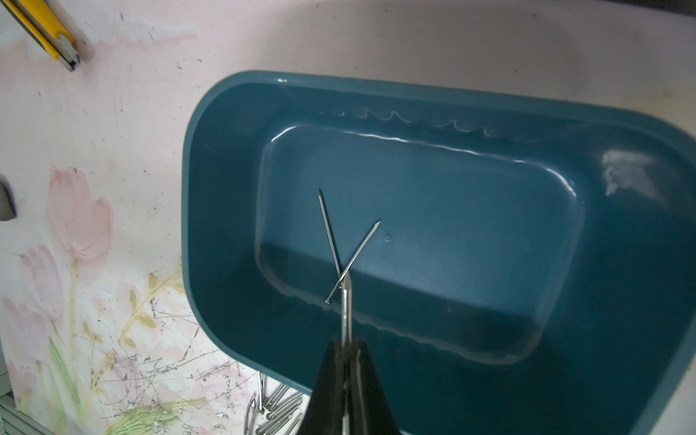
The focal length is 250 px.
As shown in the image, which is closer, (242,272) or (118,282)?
(242,272)

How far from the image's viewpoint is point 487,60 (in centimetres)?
14.8

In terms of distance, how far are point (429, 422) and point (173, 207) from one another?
269 mm

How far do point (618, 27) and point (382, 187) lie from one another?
14.6 cm

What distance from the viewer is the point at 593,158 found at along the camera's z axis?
0.408 ft

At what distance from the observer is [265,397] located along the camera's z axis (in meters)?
0.256

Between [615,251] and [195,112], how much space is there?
9.17 inches

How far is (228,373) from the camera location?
0.265m

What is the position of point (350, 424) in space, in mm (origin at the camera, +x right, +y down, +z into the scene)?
(1, 51, 66)

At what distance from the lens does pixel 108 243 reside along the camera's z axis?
0.281 meters

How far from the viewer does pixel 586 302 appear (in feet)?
0.467

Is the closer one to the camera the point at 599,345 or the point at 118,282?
the point at 599,345

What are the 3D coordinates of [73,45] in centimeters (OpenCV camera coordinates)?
(-27.3, -15.9, 23.8)

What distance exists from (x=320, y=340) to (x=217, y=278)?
0.279 ft

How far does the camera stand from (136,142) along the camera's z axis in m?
0.240

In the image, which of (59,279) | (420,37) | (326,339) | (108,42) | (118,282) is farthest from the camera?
(59,279)

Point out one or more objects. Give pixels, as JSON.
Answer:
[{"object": "single nail", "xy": [346, 310]}]

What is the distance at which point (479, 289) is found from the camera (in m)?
0.173
